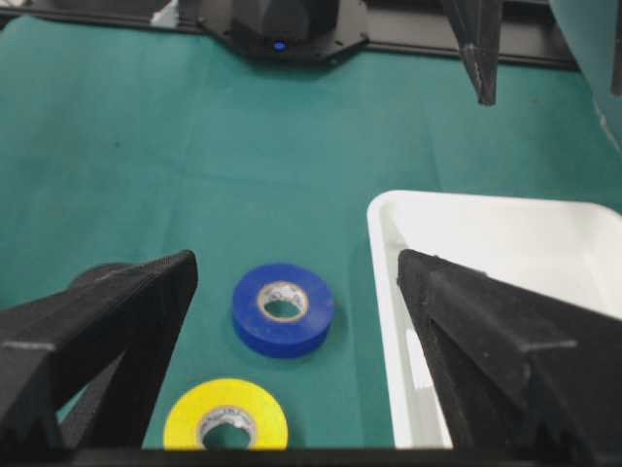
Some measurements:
depth at the case at 486,244 (cm):
52.5
depth at the point at 433,311 (cm):
13.0
depth at the point at 407,238 (cm):
51.7
depth at the point at 158,318 (cm):
12.8
depth at the point at 54,188 (cm):
52.2
depth at the point at 210,264 (cm):
48.4
distance camera to the point at 180,340 (cm):
43.3
the case at 486,244 ↔ the point at 407,238 distance (cm):
6.8
